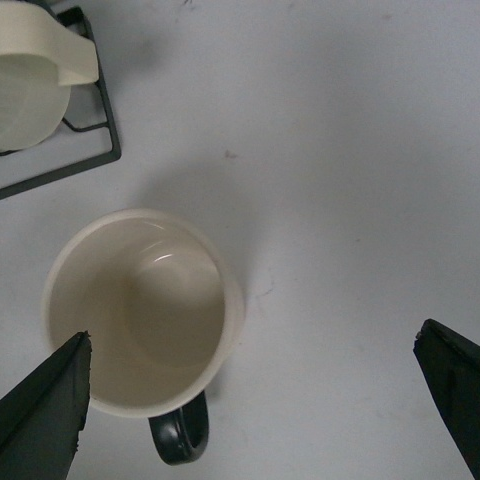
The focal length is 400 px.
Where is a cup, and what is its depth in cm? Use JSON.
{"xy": [142, 309], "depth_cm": 26.6}
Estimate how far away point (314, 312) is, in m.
0.25
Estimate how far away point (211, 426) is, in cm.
24.8
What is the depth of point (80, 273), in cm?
20.7
